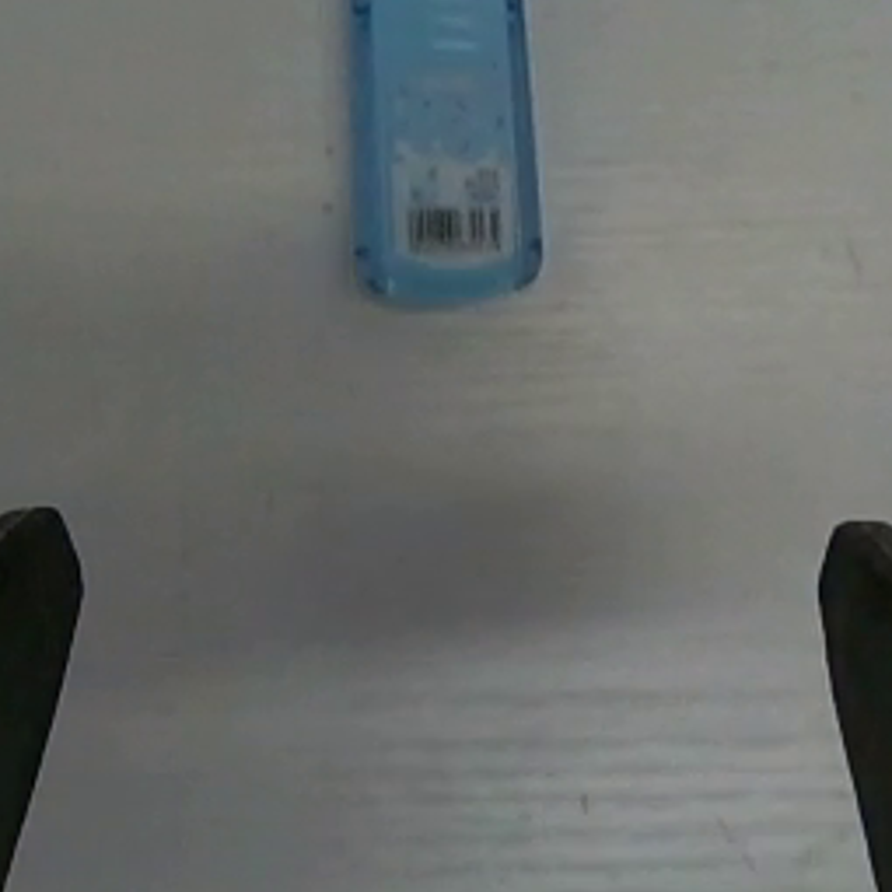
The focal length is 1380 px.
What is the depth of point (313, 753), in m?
0.21
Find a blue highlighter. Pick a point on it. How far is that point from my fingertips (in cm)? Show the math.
Where the fingertips would meet: at (442, 549), depth ≈ 14.9 cm
Blue highlighter: at (442, 85), depth ≈ 19.1 cm
Ahead = object depth - fingertip depth = 19.1 - 14.9 = 4.2 cm
Right of the fingertips ≈ -0.1 cm
Down from the fingertips ≈ -6.0 cm
Straight-line distance = √(ahead² + right² + down²) = √(4.2² + (-0.1)² + (-6.0)²) = 7.3 cm
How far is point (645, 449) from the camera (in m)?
0.21
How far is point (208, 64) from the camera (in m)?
0.20
